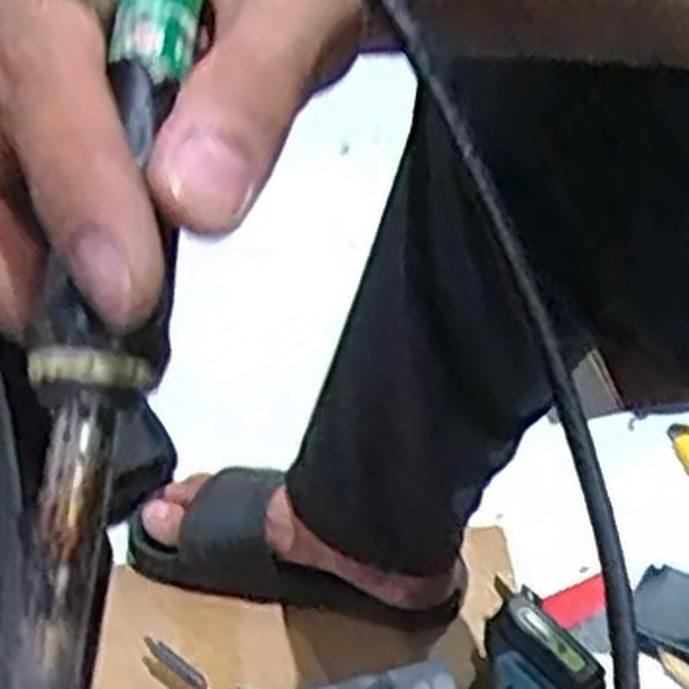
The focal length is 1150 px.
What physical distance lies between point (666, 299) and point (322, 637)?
1.659 ft

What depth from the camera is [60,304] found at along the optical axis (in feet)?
0.702

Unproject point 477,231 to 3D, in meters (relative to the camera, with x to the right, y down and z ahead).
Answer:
(0.061, -0.051, 0.535)

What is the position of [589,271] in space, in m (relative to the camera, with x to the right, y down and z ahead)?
(0.090, -0.026, 0.424)

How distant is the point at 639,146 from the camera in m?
0.414

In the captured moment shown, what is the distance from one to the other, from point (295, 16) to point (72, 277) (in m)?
0.073

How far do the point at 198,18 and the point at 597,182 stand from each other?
0.683 feet

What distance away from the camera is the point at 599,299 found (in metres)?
0.428

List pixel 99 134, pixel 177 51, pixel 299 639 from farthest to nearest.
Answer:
1. pixel 299 639
2. pixel 177 51
3. pixel 99 134

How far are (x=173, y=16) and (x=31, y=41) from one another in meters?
0.031

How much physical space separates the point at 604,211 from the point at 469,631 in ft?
1.716

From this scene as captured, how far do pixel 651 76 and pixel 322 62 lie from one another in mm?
195

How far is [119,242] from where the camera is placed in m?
0.201

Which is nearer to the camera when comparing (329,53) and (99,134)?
(99,134)

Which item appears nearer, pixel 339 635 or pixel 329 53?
pixel 329 53

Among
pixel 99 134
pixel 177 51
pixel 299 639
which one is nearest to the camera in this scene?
pixel 99 134

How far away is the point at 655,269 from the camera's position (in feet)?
1.412

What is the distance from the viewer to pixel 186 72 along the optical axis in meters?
0.237

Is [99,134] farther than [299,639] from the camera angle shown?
No

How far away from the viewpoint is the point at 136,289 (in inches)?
7.94

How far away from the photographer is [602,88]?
1.316 ft

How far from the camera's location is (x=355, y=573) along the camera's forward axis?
840 mm

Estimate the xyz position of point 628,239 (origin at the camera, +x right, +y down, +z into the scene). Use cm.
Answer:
(10.5, -3.8, 42.5)
